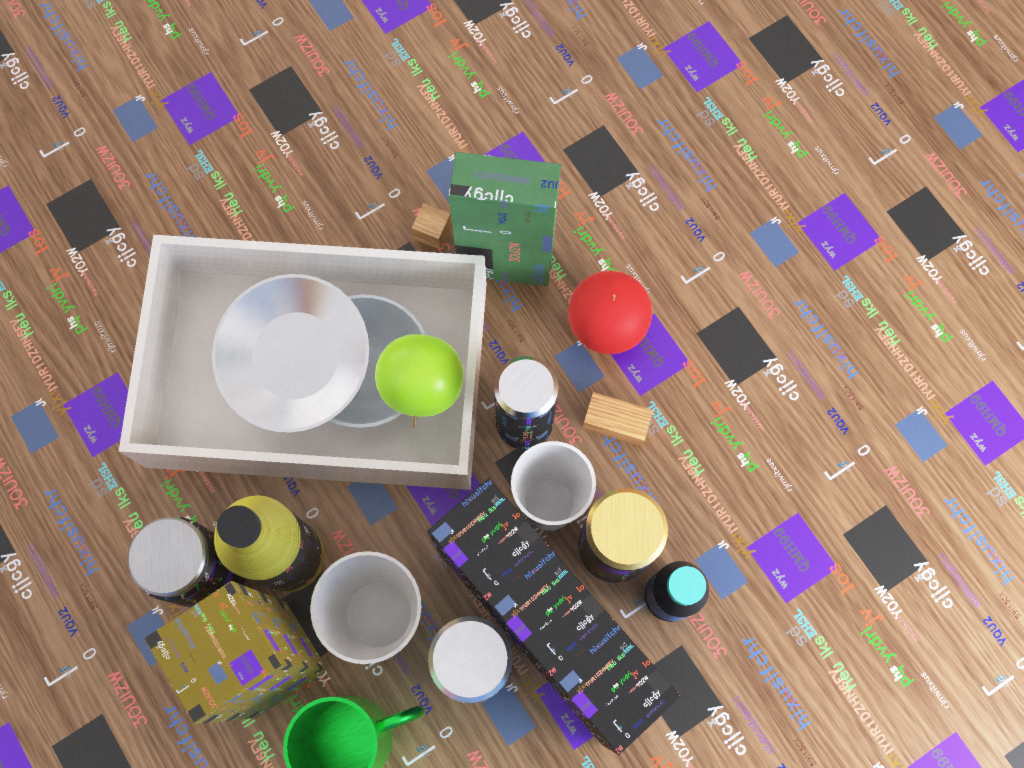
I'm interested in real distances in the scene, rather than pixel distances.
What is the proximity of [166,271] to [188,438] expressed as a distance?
0.155m

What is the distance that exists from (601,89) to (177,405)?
0.520 meters

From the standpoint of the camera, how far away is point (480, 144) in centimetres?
113.6

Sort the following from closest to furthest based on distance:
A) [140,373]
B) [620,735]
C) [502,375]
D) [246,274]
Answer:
[620,735] → [502,375] → [140,373] → [246,274]

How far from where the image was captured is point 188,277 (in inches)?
43.16

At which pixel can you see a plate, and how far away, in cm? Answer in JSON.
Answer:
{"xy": [290, 353], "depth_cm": 102.2}

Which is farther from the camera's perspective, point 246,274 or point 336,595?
point 246,274

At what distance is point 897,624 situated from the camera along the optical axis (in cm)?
101.5

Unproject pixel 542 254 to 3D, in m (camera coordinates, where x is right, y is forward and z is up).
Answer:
(0.027, 1.019, 0.116)

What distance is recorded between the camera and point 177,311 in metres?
1.087

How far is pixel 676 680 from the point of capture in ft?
3.288

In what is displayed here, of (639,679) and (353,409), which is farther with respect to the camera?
(353,409)

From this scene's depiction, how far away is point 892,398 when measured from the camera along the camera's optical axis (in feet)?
3.505

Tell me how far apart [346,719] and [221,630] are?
8.78 inches

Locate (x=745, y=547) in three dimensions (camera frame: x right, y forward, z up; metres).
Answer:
(0.211, 1.032, -0.148)

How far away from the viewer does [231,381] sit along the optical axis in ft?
3.317

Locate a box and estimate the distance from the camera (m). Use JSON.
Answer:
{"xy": [552, 617], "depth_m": 0.856}

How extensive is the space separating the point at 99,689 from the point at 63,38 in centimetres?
65.1

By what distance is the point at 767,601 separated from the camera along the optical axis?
1020 mm
